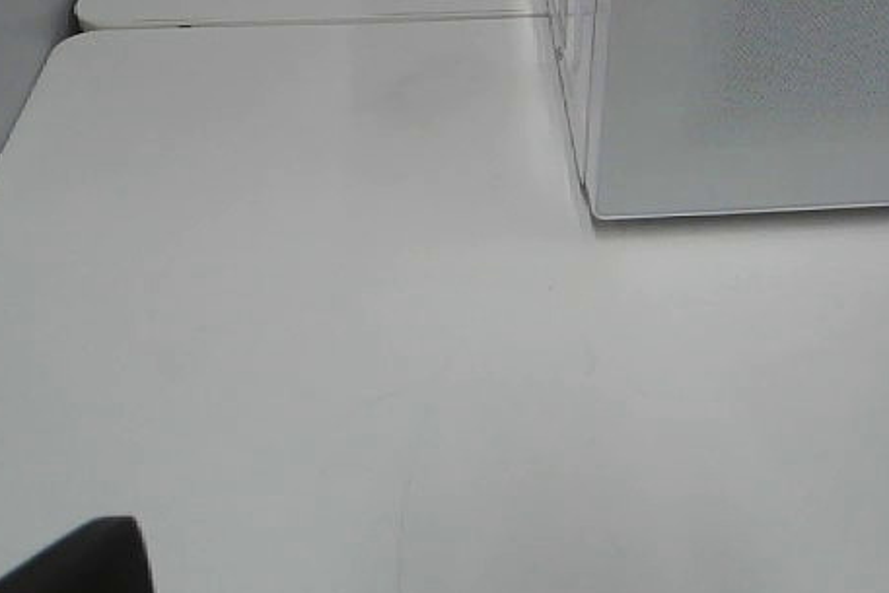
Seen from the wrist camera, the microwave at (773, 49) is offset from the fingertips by 125 mm to the right.
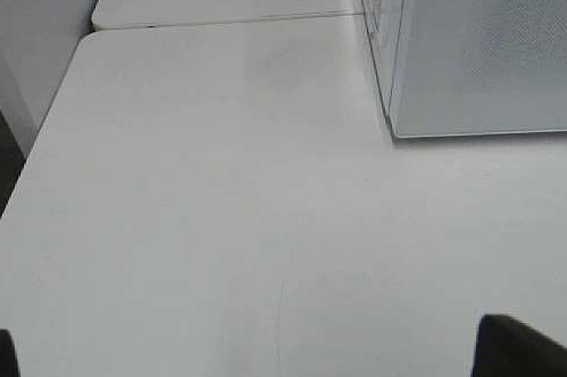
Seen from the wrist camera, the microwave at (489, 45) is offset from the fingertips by 201 mm to the right.
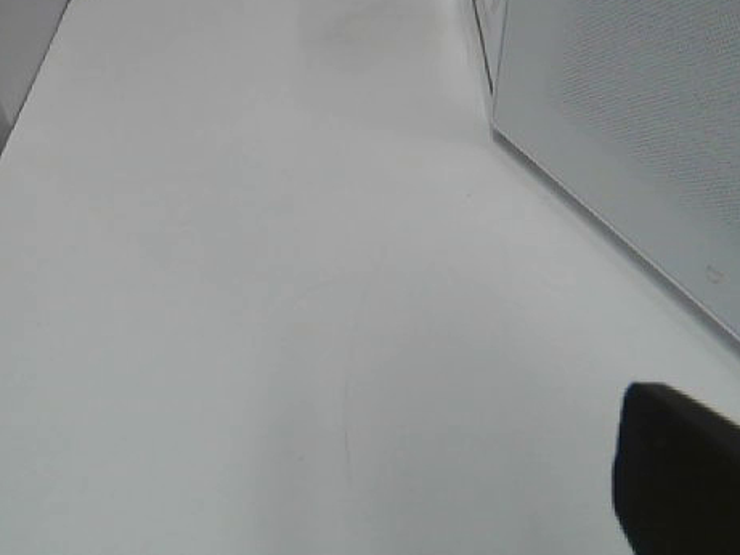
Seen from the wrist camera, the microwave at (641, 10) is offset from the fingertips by 168 mm to the right.
